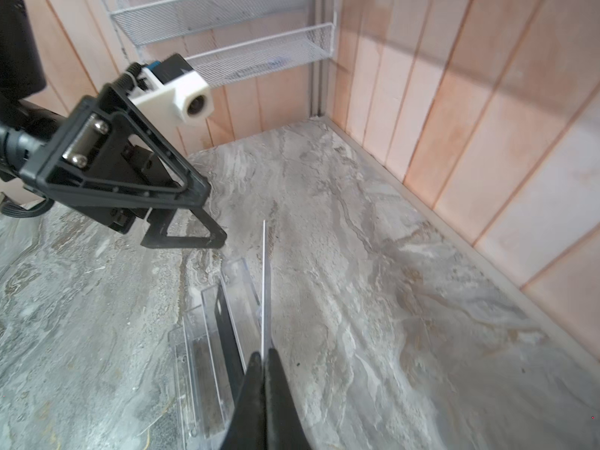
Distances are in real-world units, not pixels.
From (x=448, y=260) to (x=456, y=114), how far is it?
171 mm

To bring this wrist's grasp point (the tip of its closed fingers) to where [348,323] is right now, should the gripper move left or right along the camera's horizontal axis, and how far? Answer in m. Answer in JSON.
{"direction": "right", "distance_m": 0.066}

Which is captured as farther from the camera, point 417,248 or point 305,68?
point 305,68

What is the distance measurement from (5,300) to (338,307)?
45.3 centimetres

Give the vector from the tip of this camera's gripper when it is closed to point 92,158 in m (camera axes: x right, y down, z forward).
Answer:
(-0.098, -0.083, 0.028)

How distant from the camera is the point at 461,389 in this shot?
0.825 feet

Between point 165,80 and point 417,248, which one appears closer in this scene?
point 165,80

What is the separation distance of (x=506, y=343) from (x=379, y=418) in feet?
0.474

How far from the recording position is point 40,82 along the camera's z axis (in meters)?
0.153

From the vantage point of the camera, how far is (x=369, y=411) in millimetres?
237

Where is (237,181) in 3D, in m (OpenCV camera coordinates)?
(-0.116, -0.075, 0.446)

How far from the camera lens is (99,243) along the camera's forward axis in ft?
1.177

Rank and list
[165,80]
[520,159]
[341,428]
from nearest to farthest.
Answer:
[165,80] → [341,428] → [520,159]

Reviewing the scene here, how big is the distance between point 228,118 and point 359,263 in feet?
1.422

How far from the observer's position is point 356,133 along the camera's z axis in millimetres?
542

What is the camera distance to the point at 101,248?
13.83 inches

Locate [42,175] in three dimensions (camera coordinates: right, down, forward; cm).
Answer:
(-12.5, -2.3, 10.5)

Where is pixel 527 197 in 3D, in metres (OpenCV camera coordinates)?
(0.236, -0.028, 0.307)

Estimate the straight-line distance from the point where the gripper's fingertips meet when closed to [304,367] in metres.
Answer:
0.184

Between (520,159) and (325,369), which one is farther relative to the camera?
(520,159)

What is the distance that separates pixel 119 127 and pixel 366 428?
0.286 meters

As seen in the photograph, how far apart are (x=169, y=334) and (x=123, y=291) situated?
0.098 metres

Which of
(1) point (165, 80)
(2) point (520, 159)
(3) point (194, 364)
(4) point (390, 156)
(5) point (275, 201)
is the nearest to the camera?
(1) point (165, 80)

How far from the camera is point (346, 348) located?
0.270m

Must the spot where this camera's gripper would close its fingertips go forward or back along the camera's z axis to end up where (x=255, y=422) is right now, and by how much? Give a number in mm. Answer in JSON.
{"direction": "back", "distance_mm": 32}

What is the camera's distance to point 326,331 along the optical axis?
280mm

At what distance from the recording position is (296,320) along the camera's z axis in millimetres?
287
